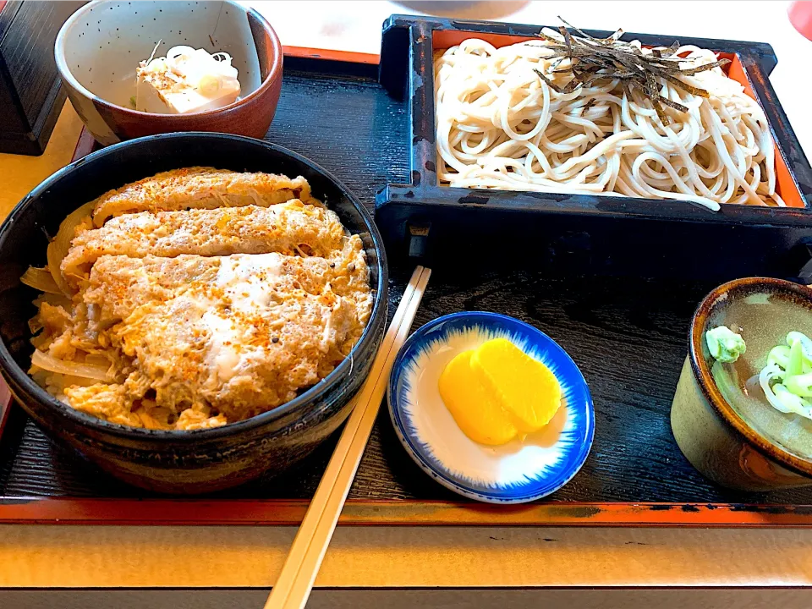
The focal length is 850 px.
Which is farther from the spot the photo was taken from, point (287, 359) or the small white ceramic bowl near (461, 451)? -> the small white ceramic bowl near (461, 451)
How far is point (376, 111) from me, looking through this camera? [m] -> 0.437m
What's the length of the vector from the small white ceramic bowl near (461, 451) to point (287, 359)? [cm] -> 8.3cm
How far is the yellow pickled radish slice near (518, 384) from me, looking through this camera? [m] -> 0.326m
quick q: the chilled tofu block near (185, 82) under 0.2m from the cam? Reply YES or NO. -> NO
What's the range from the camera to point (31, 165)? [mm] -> 391mm
